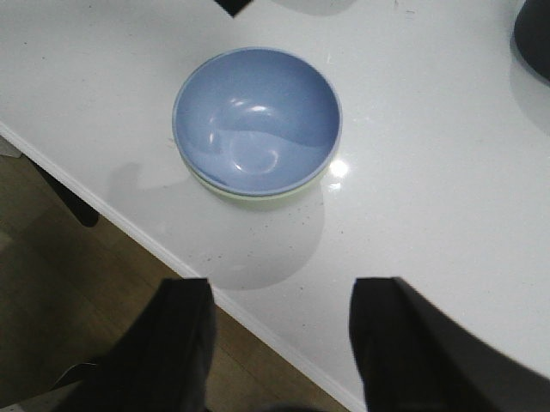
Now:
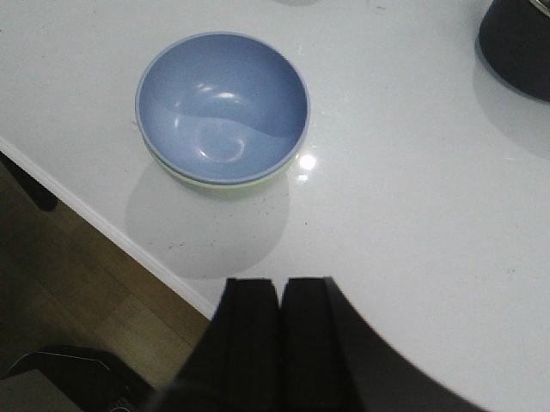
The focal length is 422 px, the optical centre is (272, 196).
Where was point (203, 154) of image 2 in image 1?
[237, 167]
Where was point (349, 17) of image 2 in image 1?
[377, 24]
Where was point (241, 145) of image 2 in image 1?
[275, 156]
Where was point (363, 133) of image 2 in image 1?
[396, 139]
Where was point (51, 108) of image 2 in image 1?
[93, 129]
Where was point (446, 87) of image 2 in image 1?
[482, 88]
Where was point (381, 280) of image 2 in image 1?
[423, 288]
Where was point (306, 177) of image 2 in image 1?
[340, 185]
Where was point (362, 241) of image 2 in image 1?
[400, 249]
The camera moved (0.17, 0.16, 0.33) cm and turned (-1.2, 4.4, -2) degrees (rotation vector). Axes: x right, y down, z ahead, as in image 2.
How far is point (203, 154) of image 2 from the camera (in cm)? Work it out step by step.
In image 1: (237, 167)
Lens distortion: small
Without the rotation = (237, 167) rotated by (1.2, -4.4, 2) degrees = (205, 156)
Shift in x = 205 - 203 = 2 px, too small to triangulate
Depth by eye ~ 37.5 cm
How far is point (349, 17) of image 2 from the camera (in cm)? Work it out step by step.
In image 1: (377, 24)
Lens distortion: small
Without the rotation = (377, 24) rotated by (1.2, -4.4, 2) degrees = (350, 20)
Shift in y = 20 - 17 = 3 px, too small to triangulate
Depth by eye ~ 49.6 cm
